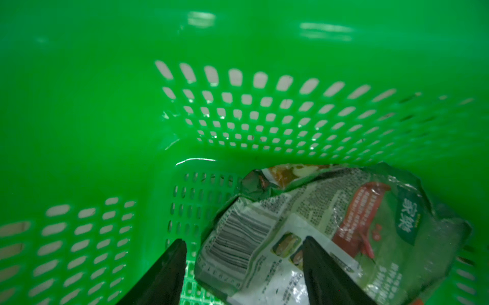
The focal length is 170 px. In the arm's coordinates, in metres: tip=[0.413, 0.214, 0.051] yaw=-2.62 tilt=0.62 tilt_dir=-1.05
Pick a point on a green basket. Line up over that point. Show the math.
Green basket: at (340, 108)
Spot straight below the gripper: (243, 245)
Gap right in the image ≈ 0.036 m
Gap up in the image ≈ 0.059 m
Image right, in the arm's axes = (cos(yaw), sin(yaw)) = (cos(-2.62), sin(-2.62)) = (-0.867, -0.498)
Image up, in the arm's axes = (-sin(yaw), cos(yaw)) = (0.498, -0.867)
Move = gap right × image right + gap up × image up = 0.036 × (-0.867, -0.498) + 0.059 × (0.498, -0.867) = (-0.002, -0.069) m
Target = tip + move = (0.413, 0.214) + (-0.002, -0.069) = (0.411, 0.145) m
Distance to move = √((-0.002)² + (-0.069)²) = 0.069 m
Lined up already (within 0.02 m)? 0.069 ≥ 0.02, so no
